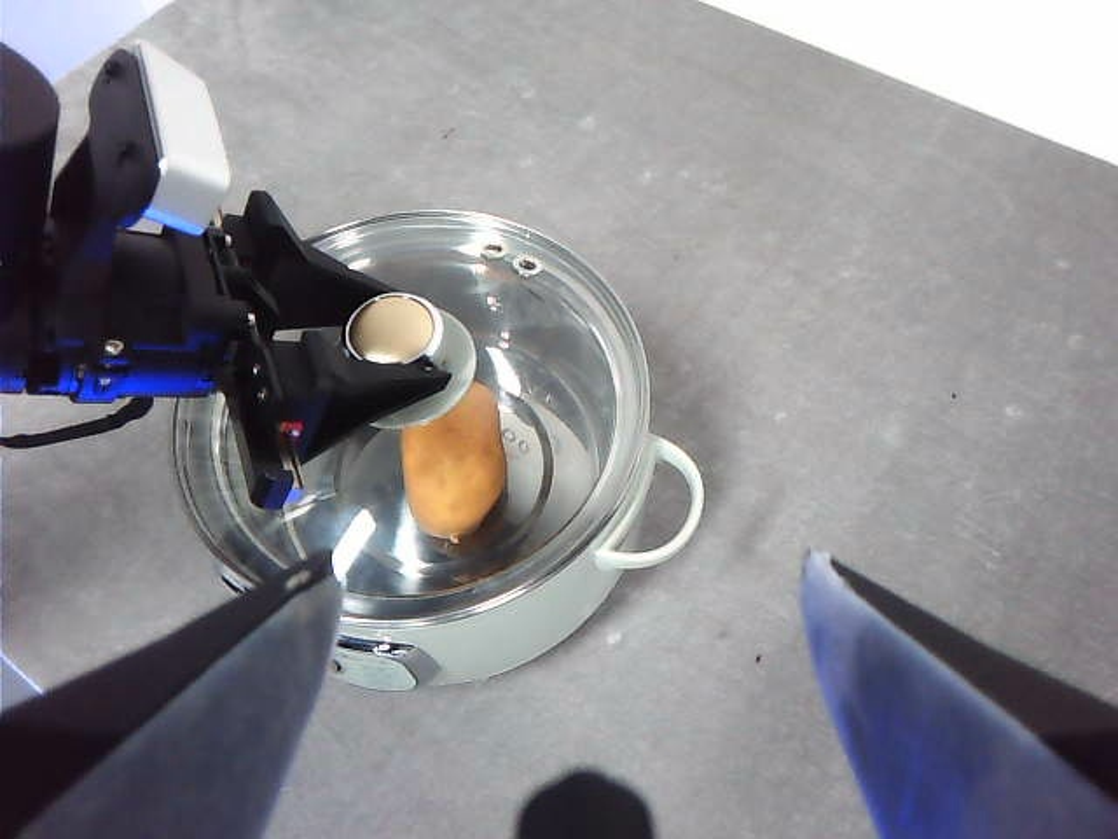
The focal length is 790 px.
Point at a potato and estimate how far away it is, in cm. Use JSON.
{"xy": [451, 455], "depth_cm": 41.2}
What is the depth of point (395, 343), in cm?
34.8
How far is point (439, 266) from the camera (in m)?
0.447
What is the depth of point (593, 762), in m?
0.442
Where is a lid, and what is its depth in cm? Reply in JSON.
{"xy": [556, 345], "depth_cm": 45.6}
